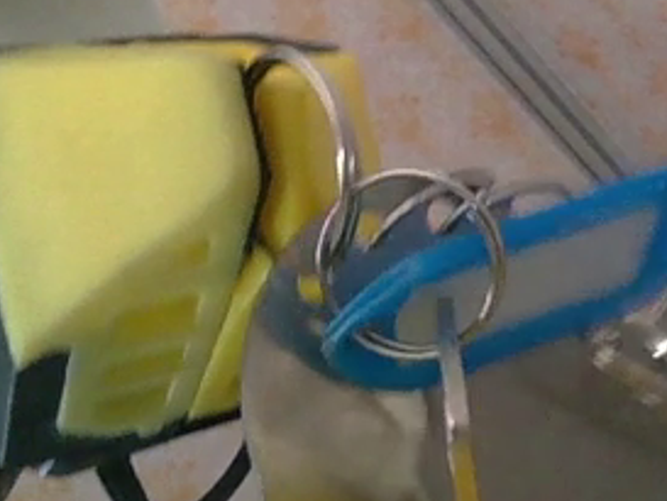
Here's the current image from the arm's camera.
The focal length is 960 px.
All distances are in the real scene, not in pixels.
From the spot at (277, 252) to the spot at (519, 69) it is 788mm.
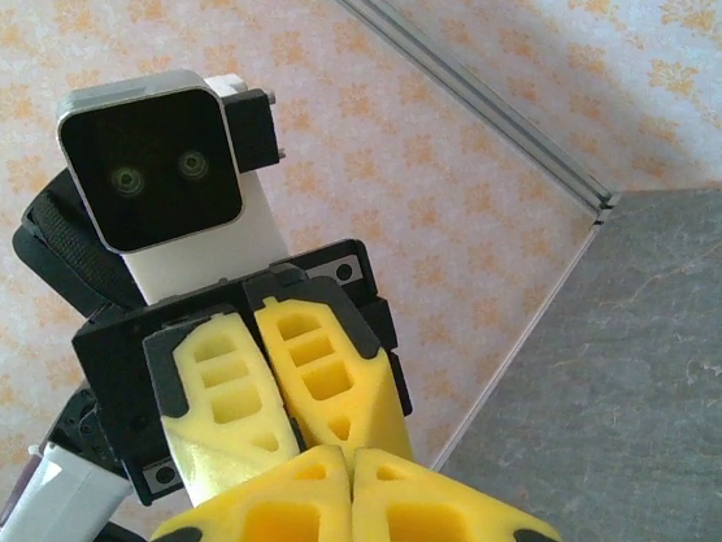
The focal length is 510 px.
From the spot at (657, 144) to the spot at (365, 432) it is 667mm.
